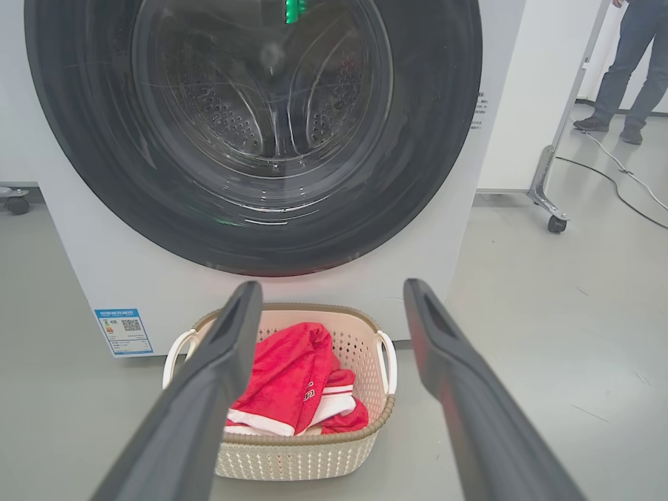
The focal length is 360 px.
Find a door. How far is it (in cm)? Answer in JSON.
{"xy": [251, 115], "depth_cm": 43.8}
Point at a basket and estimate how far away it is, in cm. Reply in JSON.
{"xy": [297, 457], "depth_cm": 39.7}
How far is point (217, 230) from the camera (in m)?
0.45
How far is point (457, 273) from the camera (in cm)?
84.6
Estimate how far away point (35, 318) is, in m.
0.68
